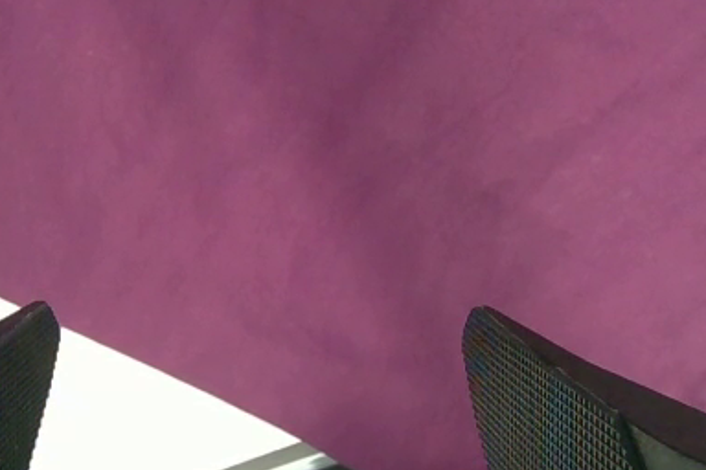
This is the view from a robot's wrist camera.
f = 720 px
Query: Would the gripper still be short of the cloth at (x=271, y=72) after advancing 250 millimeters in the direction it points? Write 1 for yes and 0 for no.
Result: 0
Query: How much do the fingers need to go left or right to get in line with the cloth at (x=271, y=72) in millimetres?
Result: 3 millimeters right
